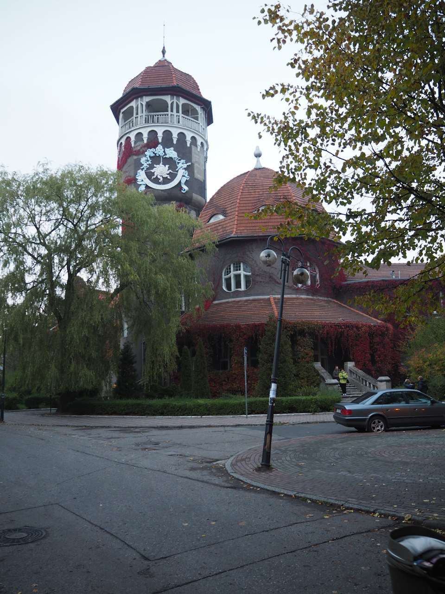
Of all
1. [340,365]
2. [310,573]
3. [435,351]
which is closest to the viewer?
[310,573]

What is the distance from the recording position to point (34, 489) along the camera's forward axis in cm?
806

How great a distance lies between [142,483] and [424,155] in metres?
7.66

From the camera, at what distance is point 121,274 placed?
2247 centimetres

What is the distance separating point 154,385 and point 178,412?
18.7 feet

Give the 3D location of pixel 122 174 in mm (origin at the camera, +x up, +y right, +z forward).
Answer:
(6282, -5162, 25391)

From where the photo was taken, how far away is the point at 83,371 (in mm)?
21719

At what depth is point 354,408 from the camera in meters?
15.2

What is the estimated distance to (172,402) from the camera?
2233cm

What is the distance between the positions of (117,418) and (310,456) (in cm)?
1287

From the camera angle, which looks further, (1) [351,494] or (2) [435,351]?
(2) [435,351]

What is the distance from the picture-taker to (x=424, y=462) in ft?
31.8

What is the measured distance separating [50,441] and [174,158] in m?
25.1

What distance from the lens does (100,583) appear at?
170 inches

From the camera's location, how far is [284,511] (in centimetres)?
665

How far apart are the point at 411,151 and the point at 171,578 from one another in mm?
7795

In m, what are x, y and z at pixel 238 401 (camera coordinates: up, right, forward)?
(-4.50, 0.69, 21.34)

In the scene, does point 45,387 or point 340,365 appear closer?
point 45,387

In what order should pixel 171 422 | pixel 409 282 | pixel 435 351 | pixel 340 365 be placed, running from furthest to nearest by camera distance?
pixel 340 365 > pixel 435 351 > pixel 171 422 > pixel 409 282

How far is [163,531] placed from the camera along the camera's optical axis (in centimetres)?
573

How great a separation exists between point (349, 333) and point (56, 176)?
1704 cm

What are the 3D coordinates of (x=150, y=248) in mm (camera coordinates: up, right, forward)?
(2400, -3548, 24453)
